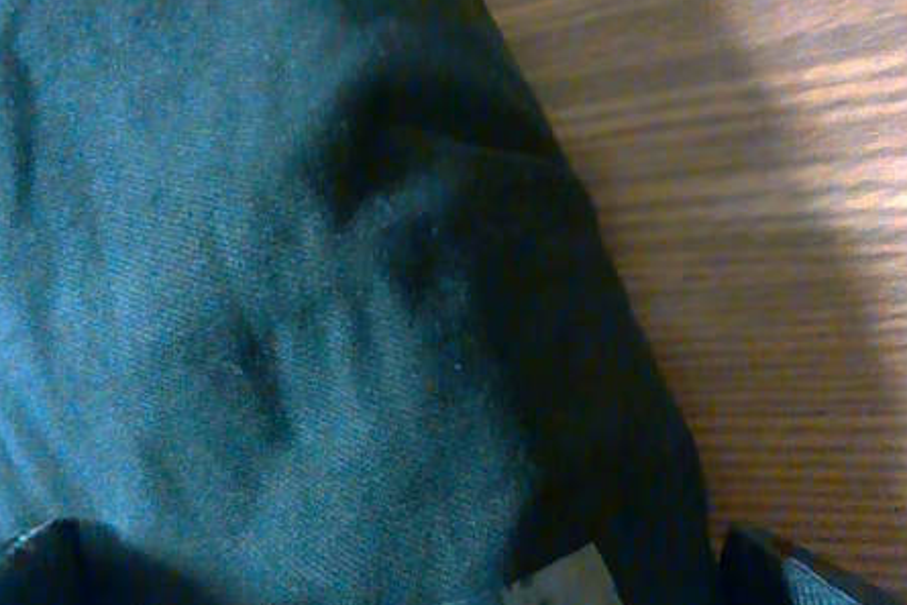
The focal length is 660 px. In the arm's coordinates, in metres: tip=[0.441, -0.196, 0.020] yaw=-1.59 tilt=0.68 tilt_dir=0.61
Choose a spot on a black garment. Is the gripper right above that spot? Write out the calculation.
Black garment: at (239, 318)
Going straight down, the gripper lands at: (414, 558)
Offset right in the picture ≈ -0.017 m
Offset up in the picture ≈ 0.034 m
Picture right, in the arm's axes = (cos(yaw), sin(yaw)) = (cos(-1.59), sin(-1.59)) = (-0.019, -1.000)
Picture up, in the arm's axes = (-sin(yaw), cos(yaw)) = (1.000, -0.019)
Move = offset right × picture right + offset up × picture up = -0.017 × (-0.019, -1.000) + 0.034 × (1.000, -0.019) = (0.034, 0.016) m
Goal = tip + move = (0.441, -0.196) + (0.034, 0.016) = (0.475, -0.180) m
Length of the move = √(0.034² + 0.016²) = 0.038 m
Lined up (within 0.02 m)? 0.038 ≥ 0.02, so no
